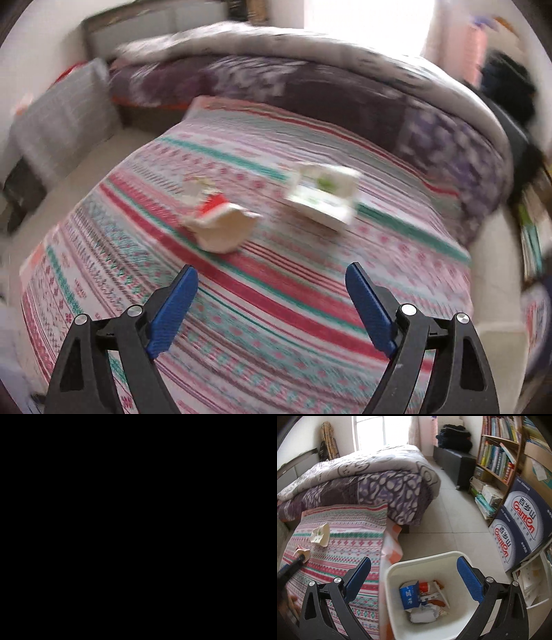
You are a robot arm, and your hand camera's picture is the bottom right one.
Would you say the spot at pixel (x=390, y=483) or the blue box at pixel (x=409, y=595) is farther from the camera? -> the spot at pixel (x=390, y=483)
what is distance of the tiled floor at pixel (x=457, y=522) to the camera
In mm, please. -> 702 millimetres
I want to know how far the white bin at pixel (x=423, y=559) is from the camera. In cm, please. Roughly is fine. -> 25 centimetres
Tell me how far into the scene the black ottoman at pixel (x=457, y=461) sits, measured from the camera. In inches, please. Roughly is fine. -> 32 inches
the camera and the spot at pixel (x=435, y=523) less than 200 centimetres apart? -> yes
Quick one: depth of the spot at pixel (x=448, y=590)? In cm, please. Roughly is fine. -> 37 centimetres
